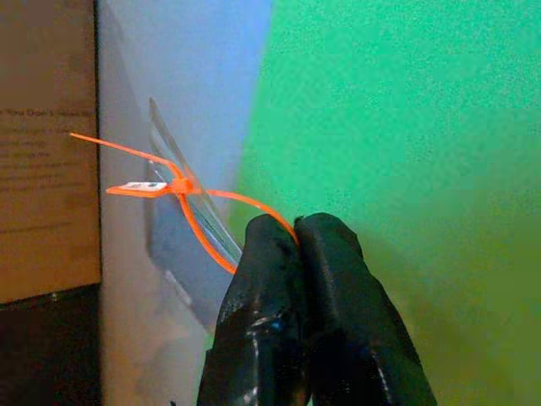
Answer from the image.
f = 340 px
the spot at pixel x=390, y=227 z distance from camera (cm) = 10.7
the spot at pixel x=390, y=227 → the spot at pixel x=183, y=329 length (cm) = 23.4
the spot at pixel x=466, y=52 to the spot at pixel x=412, y=203 dist (cm) = 4.3
the spot at pixel x=183, y=329 distance to camera (cm) = 28.6
depth to the spot at pixel x=445, y=195 (cm) = 9.4
camera range to the spot at pixel x=412, y=203 (cm) = 10.1
